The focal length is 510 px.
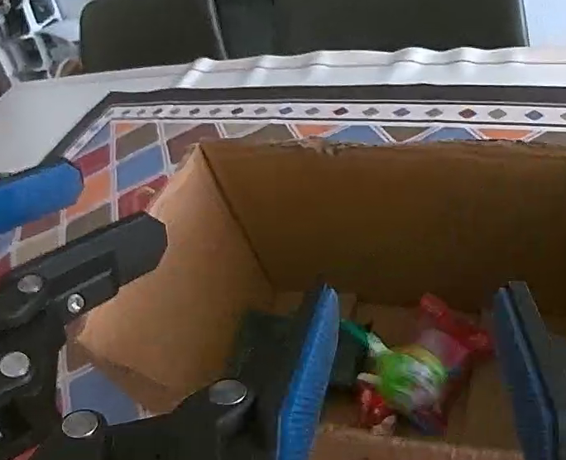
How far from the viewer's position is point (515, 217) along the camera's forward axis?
24.3 centimetres

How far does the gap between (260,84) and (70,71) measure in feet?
5.06

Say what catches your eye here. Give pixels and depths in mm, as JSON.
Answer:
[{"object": "open cardboard box", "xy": [408, 217], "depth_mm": 275}, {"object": "green-and-white packet", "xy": [416, 371], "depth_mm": 268}, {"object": "red packet", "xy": [450, 324], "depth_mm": 291}, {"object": "desk", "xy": [76, 93], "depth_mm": 891}]

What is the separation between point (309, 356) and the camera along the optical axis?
0.10 metres

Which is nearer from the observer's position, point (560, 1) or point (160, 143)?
point (160, 143)

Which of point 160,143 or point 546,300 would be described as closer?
point 546,300

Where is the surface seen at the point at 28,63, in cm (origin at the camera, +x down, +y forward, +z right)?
(-68.9, 205.6, -121.3)

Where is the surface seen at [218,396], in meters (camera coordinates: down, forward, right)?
(0.028, 0.083, -0.012)

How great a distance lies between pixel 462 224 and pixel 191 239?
15.6cm

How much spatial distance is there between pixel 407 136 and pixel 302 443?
0.45 m

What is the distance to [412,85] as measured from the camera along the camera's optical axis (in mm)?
563

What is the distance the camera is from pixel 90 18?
3.225 ft

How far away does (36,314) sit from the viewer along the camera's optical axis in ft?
0.37

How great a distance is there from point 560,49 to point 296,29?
0.38m

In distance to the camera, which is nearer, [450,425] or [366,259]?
[450,425]

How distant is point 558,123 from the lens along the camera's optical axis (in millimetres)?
439

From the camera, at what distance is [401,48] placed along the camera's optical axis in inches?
25.70

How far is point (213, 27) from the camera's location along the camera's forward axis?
0.88 meters
